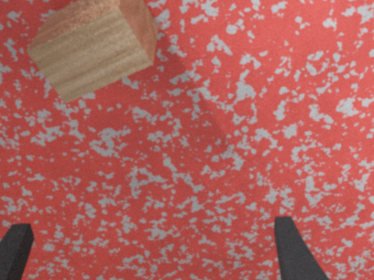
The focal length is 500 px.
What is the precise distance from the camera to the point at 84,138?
391mm

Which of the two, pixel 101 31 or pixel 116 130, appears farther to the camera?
pixel 116 130

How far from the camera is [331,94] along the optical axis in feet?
1.200

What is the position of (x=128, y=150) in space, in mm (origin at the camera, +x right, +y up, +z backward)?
(-46, -8, -397)

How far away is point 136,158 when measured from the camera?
402mm

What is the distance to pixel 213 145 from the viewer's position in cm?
39.4

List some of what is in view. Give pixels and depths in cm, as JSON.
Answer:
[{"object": "block", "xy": [95, 40], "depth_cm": 28.3}]

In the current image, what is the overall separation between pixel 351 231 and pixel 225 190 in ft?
0.414

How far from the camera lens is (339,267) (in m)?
0.475

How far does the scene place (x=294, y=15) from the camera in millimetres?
332

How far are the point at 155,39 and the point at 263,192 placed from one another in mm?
171

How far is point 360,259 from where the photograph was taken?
46.8 cm

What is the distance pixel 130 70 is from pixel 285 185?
0.185 meters

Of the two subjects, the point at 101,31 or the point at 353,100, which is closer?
the point at 101,31

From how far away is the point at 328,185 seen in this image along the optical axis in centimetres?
41.6

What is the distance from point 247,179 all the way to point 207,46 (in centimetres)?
12.3

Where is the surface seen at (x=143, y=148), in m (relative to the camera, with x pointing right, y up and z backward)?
(-0.034, -0.007, -0.396)
